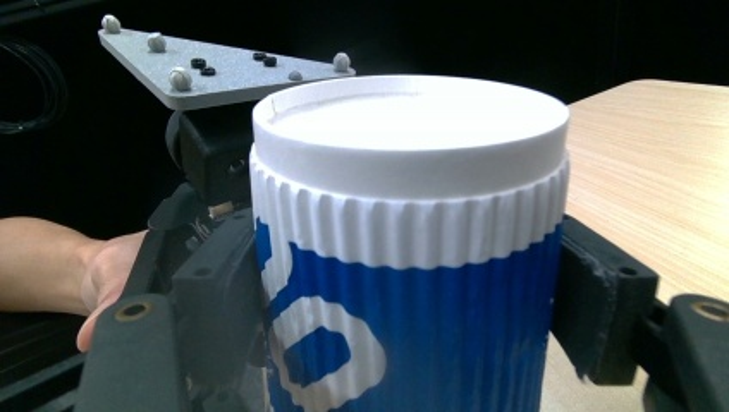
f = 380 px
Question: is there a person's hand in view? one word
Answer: yes

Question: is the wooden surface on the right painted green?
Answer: no, it's light wood

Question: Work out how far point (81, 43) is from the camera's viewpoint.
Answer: 796 millimeters.

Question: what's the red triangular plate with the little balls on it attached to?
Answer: the plate is grey, not red; it's on a black mount

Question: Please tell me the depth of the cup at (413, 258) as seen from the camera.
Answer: 58 millimeters.

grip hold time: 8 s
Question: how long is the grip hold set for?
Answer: 8 s

